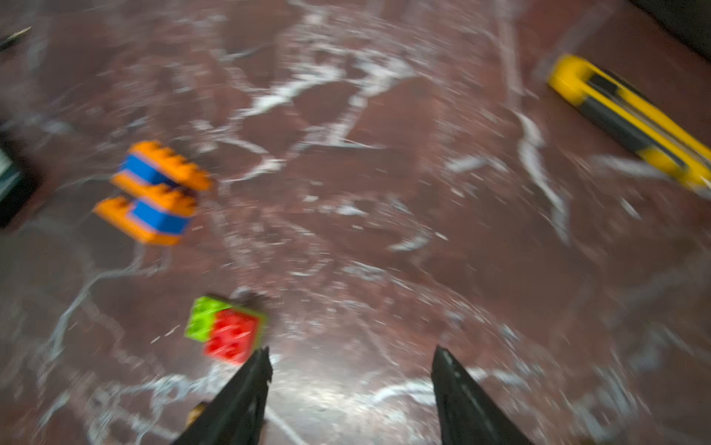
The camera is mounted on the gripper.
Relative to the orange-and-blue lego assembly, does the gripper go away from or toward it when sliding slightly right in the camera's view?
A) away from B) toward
A)
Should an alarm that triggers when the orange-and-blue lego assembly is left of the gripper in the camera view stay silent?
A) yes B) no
B)
